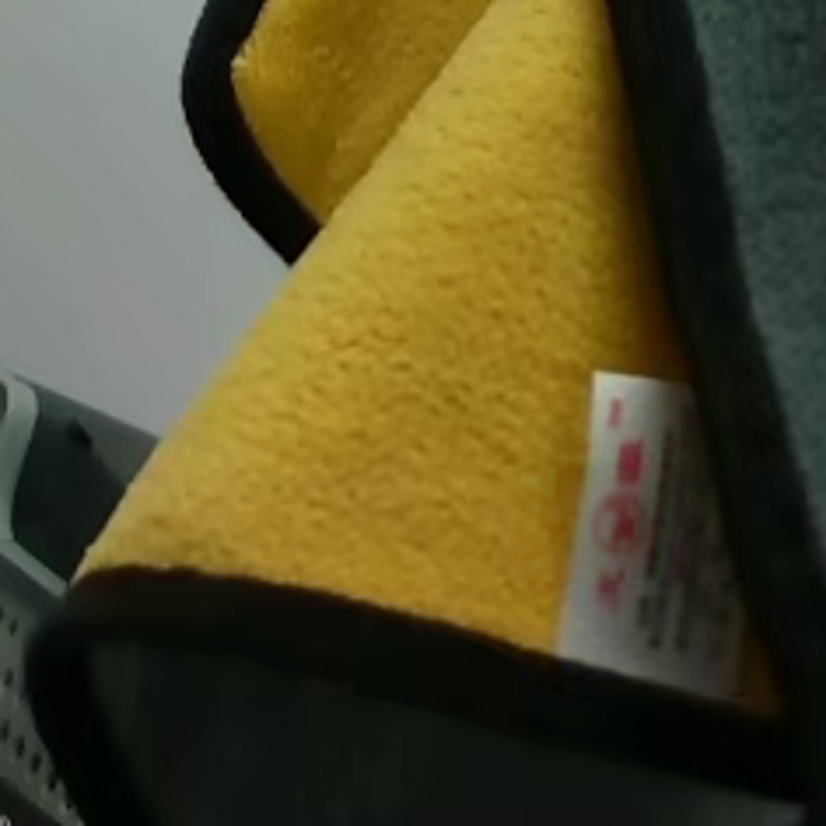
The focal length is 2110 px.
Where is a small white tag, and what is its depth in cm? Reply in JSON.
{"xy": [645, 523], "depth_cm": 19.8}
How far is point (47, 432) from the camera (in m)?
0.557
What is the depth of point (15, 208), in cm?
76.6
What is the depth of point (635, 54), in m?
0.211
